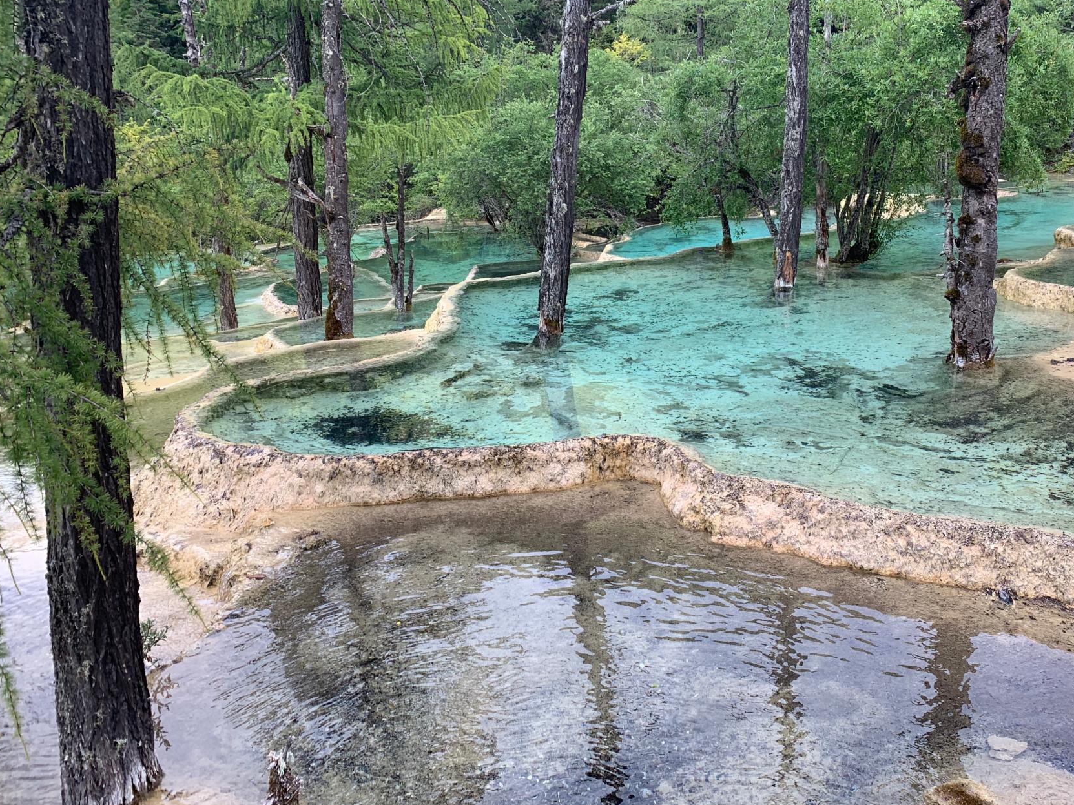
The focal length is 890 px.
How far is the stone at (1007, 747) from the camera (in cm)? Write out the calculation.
Edges: (986, 741), (1028, 747)
Actual span ≈ 23.1 cm
Span in pixels = √((1028 − 986)² + (747 − 741)²) = 42 px
Depth = focal length × actual span / span in pixels = 890 × 23.1 / 42 = 489.5 cm
